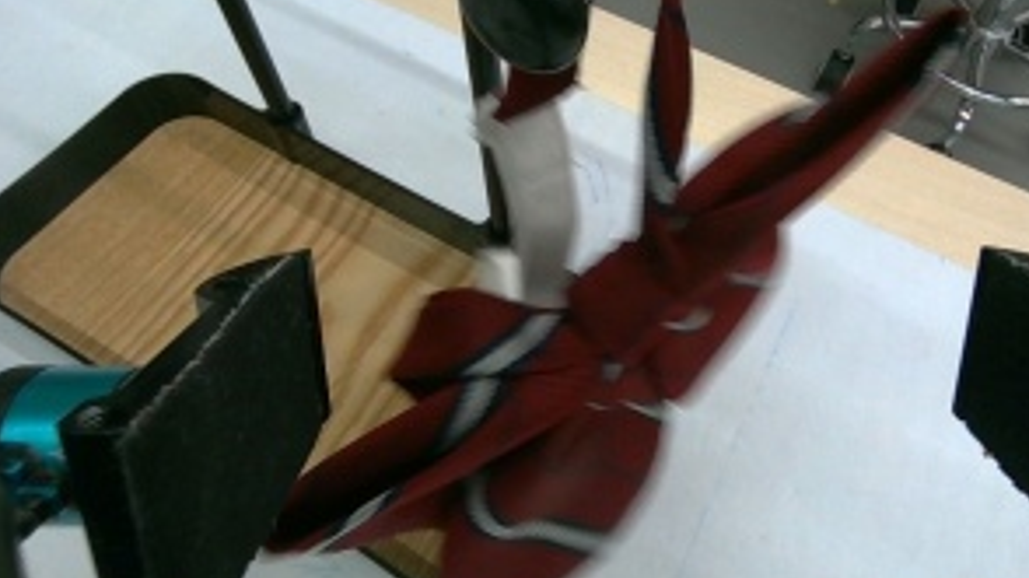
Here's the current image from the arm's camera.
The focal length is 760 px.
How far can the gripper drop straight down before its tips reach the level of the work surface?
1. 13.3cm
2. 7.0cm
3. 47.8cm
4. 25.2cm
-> 1.
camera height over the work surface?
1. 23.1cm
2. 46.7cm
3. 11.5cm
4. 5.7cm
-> 1.
